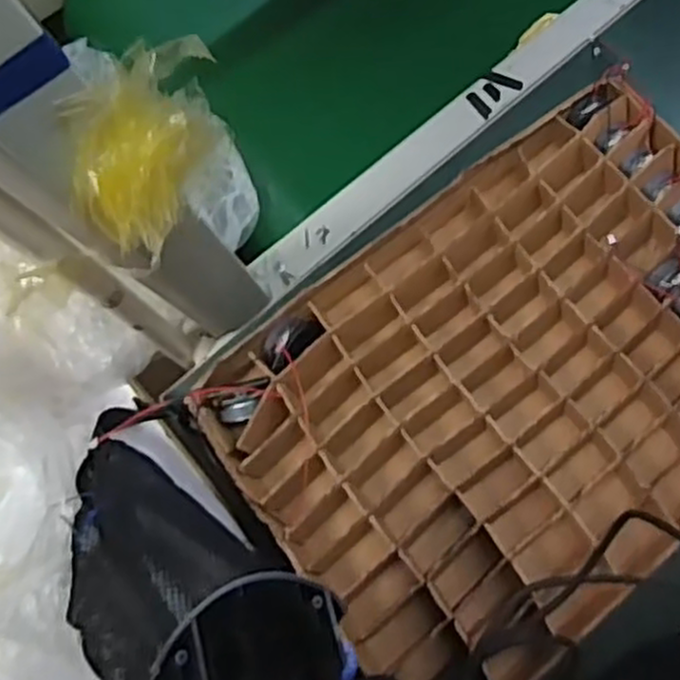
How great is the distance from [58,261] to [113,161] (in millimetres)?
97

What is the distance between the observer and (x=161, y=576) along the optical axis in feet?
1.87

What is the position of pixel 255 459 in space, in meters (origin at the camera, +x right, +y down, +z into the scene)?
(-0.060, 0.081, 0.630)

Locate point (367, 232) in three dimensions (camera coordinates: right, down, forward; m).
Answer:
(0.026, -0.102, 0.669)

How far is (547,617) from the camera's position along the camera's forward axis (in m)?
0.55

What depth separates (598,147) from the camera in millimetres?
620

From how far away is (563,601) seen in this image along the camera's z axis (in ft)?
1.80

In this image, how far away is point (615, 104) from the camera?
613mm

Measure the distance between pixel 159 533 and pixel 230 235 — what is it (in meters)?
0.25

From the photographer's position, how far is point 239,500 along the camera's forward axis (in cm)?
61.6

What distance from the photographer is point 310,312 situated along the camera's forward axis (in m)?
0.61

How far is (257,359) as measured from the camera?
0.61m

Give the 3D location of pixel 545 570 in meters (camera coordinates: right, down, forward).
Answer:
(0.145, 0.148, 0.554)

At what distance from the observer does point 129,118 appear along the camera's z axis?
1.090ft
